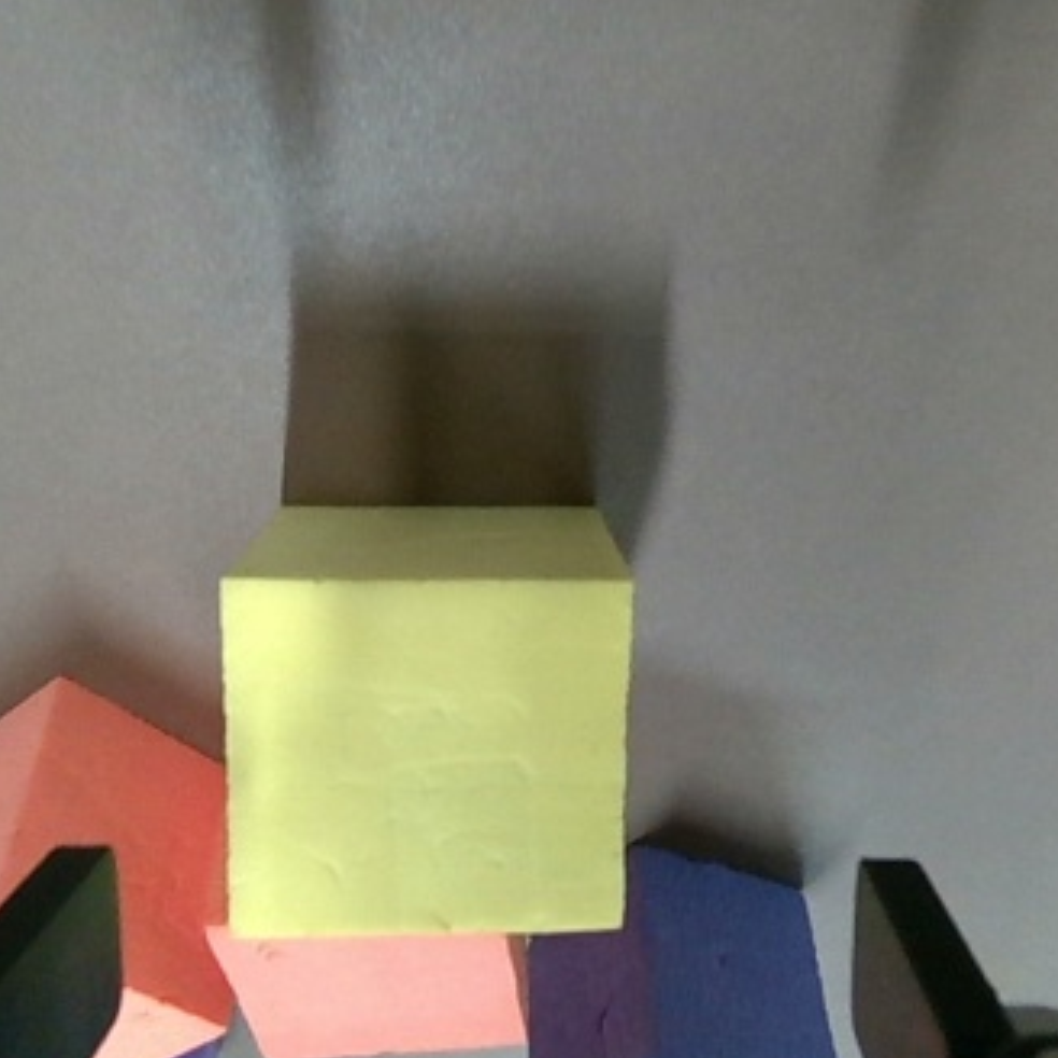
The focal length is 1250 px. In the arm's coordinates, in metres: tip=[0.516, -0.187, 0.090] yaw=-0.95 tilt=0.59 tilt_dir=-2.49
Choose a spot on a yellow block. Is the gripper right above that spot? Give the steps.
Yellow block: at (424, 662)
Spot straight below the gripper: (496, 684)
Gap right in the picture ≈ -0.011 m
Gap up in the picture ≈ 0.003 m
Picture right, in the arm's axes = (cos(yaw), sin(yaw)) = (cos(-0.95), sin(-0.95)) = (0.582, -0.813)
Picture up, in the arm's axes = (-sin(yaw), cos(yaw)) = (0.813, 0.582)
Move = gap right * picture right + gap up * picture up = -0.011 * (0.582, -0.813) + 0.003 * (0.813, 0.582) = (-0.004, 0.011) m
New position = tip + move = (0.516, -0.187) + (-0.004, 0.011) = (0.512, -0.176) m
Distance to move = sqrt((-0.004)^2 + 0.011^2) = 0.012 m
Lined up (within 0.02 m)? 0.012 < 0.02, so yes
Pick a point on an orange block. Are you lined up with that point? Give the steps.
Orange block: at (324, 998)
Spot straight below the gripper: (496, 684)
Gap right in the picture ≈ -0.041 m
Gap up in the picture ≈ -0.102 m
Picture right, in the arm's axes = (cos(yaw), sin(yaw)) = (cos(-0.95), sin(-0.95)) = (0.582, -0.813)
Picture up, in the arm's axes = (-sin(yaw), cos(yaw)) = (0.813, 0.582)
Move = gap right * picture right + gap up * picture up = -0.041 * (0.582, -0.813) + (-0.102) * (0.813, 0.582) = (-0.107, -0.026) m
New position = tip + move = (0.516, -0.187) + (-0.107, -0.026) = (0.409, -0.213) m
Distance to move = sqrt((-0.107)^2 + (-0.026)^2) = 0.110 m
Lined up (within 0.02 m)? 0.110 >= 0.02, so no
